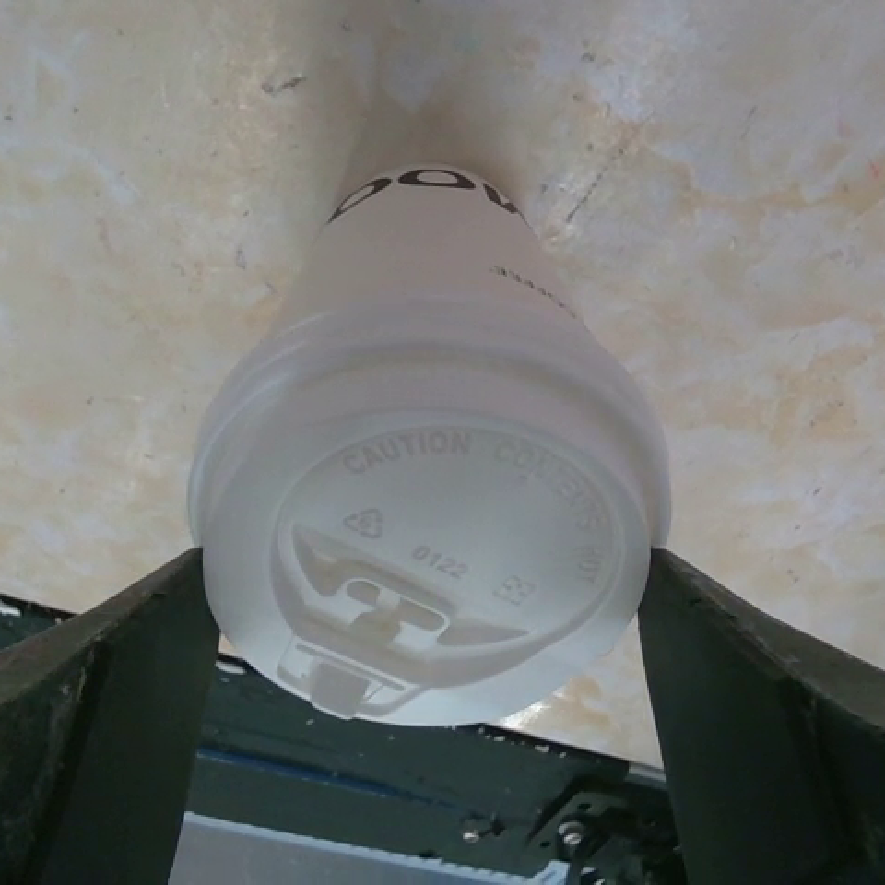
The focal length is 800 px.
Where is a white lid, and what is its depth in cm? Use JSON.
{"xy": [432, 474], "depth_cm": 12.5}
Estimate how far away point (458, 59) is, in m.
0.206
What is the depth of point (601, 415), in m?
0.129
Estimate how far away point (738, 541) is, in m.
0.315
